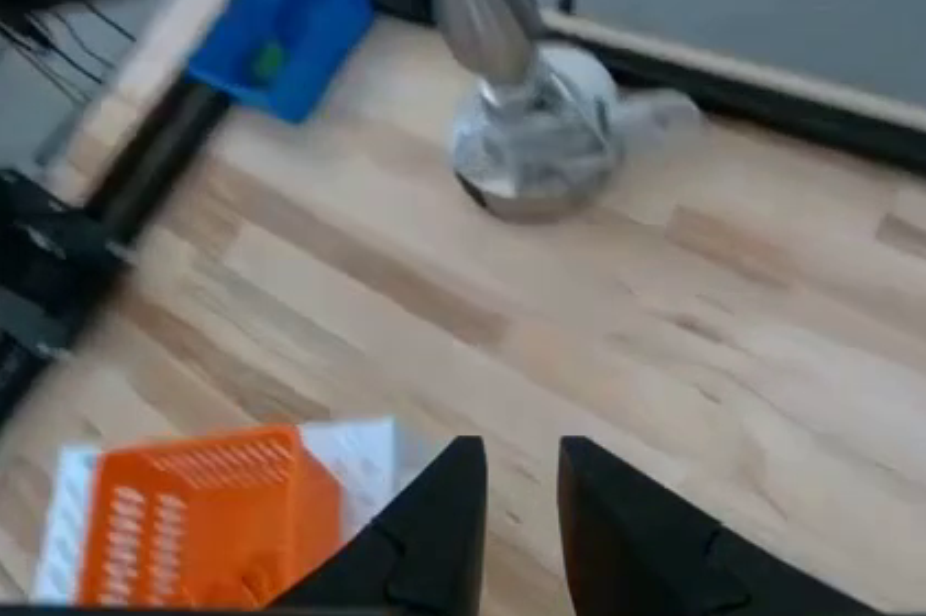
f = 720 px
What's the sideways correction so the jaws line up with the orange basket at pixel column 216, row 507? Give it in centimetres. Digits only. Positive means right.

-13.2

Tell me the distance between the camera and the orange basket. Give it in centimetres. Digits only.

36.4

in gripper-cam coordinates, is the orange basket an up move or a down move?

down

